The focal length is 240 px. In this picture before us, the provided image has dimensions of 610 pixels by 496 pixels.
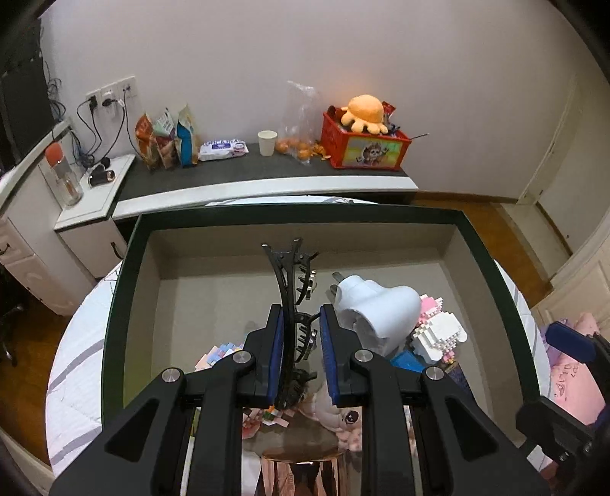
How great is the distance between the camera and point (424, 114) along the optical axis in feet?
3.088

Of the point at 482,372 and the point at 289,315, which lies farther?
the point at 482,372

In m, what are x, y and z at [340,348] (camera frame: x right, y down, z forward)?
(0.016, 0.037, 0.084)

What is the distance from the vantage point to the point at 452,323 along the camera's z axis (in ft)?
0.468

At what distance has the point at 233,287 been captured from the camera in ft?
0.576

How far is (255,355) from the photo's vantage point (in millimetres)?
82

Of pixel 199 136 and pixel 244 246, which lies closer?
pixel 244 246

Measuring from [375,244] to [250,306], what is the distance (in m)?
0.118

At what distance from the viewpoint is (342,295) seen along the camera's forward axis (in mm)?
143

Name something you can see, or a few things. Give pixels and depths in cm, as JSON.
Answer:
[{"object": "box", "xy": [114, 305], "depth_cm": 9.9}]

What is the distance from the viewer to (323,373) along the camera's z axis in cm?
13.9

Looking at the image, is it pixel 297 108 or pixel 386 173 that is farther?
pixel 386 173

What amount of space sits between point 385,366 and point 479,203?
7.828ft

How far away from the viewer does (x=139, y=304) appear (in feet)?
0.417

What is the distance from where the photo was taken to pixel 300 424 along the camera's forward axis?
117 mm

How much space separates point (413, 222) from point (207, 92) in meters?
0.889

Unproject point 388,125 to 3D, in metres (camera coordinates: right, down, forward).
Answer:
(0.380, -0.537, 0.848)

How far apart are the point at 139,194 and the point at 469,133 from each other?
1793mm
